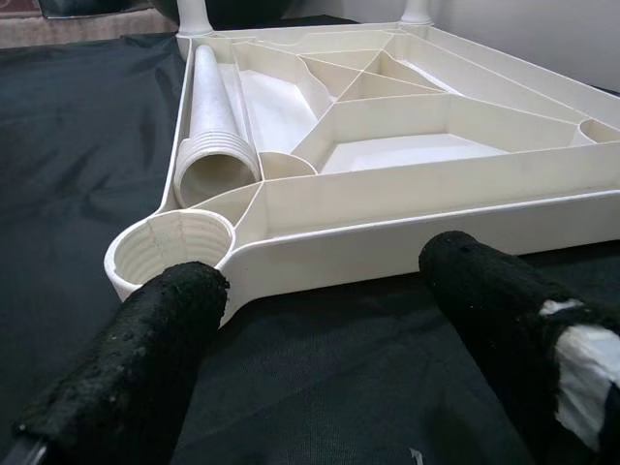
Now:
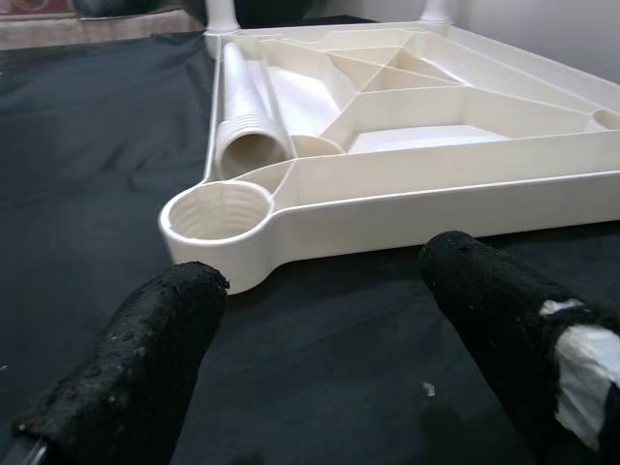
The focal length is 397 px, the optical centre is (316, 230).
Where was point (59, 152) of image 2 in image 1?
[10, 169]
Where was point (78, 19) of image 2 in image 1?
[45, 18]
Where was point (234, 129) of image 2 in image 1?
[195, 149]
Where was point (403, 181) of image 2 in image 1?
[383, 202]
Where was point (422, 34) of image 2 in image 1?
[402, 36]
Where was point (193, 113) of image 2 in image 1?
[160, 123]
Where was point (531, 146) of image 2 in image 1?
[518, 162]
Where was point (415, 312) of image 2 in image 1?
[397, 356]
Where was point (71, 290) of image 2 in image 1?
[8, 337]
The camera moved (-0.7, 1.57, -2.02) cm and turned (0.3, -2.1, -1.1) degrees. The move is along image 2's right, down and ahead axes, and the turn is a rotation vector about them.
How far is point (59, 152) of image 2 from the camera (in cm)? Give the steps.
Same point in image 1: (10, 169)
Lens distortion: small
With the camera's turn undone = (10, 169) rotated by (-0.3, 2.1, 1.1) degrees = (34, 167)
Disparity in x = 34 - 59 = -25 px
Pixels from centre = 34 - 316 = -282 px
Depth = (focal length × move right - pixels from centre × move ahead) / disparity = (397 × (-0.7) - (-282) × (-2.02)) / (-25) = (-277.9 - 569.64) / (-25) = -847.54 / (-25) = 33.9 cm
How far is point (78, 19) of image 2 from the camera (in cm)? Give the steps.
Same point in image 1: (45, 18)
Lens distortion: small
With the camera's turn undone = (45, 18) rotated by (-0.3, 2.1, 1.1) degrees = (70, 21)
Disparity in x = 70 - 78 = -8 px, too small to triangulate
Depth ≈ 89.1 cm
